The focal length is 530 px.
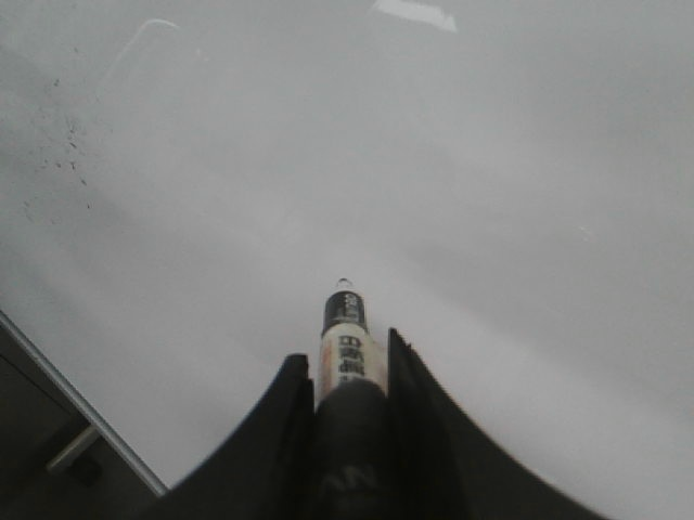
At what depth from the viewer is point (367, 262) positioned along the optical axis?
0.29m

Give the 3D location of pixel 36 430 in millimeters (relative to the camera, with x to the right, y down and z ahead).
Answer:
(-617, 368, 1082)

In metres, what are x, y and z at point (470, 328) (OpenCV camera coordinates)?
(0.062, 0.040, 0.260)

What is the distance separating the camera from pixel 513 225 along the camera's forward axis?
0.24 m

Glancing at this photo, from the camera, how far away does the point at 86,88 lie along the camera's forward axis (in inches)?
15.24

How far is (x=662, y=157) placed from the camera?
20.6 cm

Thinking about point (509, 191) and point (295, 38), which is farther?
point (295, 38)

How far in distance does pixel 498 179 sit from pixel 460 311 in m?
0.07

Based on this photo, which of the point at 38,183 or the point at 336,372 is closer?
the point at 336,372

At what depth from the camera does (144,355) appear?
0.43 m

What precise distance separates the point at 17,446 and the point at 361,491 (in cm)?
125.6

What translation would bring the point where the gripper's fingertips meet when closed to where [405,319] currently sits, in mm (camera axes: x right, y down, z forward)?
(29, 6, 165)

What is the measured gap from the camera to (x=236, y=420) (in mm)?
376

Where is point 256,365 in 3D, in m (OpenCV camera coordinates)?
(-0.057, 0.078, 0.353)

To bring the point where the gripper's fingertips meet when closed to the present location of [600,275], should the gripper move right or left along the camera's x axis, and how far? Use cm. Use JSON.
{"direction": "right", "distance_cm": 10.4}

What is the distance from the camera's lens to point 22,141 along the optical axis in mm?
444

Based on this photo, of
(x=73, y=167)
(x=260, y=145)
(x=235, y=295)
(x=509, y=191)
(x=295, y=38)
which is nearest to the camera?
(x=509, y=191)

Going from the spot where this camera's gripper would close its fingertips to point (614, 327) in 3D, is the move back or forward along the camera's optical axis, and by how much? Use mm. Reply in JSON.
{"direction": "forward", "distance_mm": 106}

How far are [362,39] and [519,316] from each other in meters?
0.16

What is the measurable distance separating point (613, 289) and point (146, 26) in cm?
31.1

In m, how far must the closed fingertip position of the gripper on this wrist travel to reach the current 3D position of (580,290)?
0.15

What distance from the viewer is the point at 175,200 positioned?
36.5 centimetres

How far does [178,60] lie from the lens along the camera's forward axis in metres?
0.34

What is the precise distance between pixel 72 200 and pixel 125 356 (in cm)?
13.4

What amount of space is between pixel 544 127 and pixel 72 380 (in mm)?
481

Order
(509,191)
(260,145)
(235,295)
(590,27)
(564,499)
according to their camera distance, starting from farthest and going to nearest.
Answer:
(235,295) → (260,145) → (509,191) → (590,27) → (564,499)

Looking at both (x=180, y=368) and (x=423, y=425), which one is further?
(x=180, y=368)
